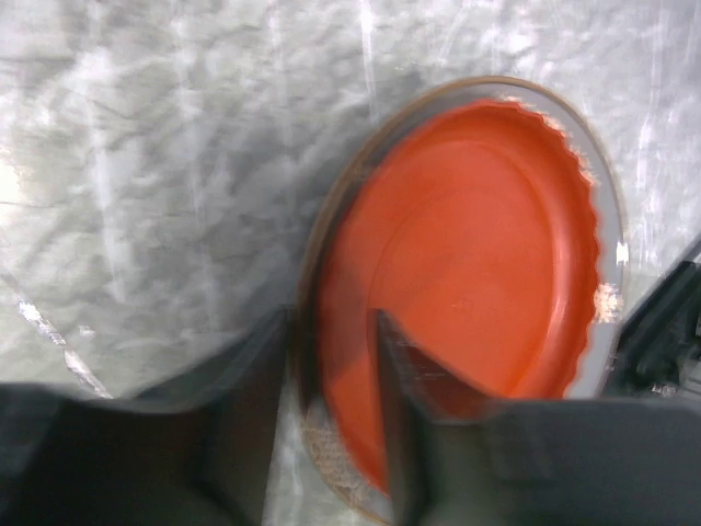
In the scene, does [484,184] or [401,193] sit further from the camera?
[484,184]

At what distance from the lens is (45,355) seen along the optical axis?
0.133 meters

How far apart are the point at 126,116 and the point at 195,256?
0.164 ft

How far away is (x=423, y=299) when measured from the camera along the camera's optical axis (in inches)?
7.36

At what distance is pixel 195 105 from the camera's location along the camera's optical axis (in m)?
0.144

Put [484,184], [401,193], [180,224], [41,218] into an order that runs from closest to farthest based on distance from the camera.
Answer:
1. [41,218]
2. [180,224]
3. [401,193]
4. [484,184]

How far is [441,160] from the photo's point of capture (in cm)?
17.8

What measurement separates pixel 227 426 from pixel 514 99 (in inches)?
6.55

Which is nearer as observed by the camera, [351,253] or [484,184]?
[351,253]

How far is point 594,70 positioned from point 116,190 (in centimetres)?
26.4

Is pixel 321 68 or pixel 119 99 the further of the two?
pixel 321 68

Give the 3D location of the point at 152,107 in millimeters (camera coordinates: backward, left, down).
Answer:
(-138, 64, -51)

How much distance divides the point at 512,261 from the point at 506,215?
0.077 feet

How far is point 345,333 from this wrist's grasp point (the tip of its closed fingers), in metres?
0.018

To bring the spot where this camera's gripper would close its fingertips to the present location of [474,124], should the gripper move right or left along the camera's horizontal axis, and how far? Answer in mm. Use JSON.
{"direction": "right", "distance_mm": 58}

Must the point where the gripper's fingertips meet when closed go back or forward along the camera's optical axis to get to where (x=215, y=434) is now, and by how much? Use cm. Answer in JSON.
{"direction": "back", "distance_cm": 8.4}

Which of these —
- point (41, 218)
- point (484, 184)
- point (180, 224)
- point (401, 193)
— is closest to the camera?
point (41, 218)

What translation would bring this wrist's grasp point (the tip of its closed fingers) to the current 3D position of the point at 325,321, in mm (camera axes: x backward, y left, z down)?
(-6, 2, 3)

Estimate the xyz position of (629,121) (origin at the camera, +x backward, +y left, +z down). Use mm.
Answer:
(-276, -183, -94)

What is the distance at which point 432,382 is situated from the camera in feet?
0.270

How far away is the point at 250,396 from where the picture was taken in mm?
87

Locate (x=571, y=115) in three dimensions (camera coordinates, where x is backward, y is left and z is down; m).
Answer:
(-0.197, -0.103, -0.070)

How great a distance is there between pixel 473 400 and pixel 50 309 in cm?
12.8

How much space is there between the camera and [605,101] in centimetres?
26.0

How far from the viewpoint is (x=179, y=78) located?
141mm

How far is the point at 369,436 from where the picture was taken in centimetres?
17.6

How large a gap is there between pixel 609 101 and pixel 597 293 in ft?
0.407
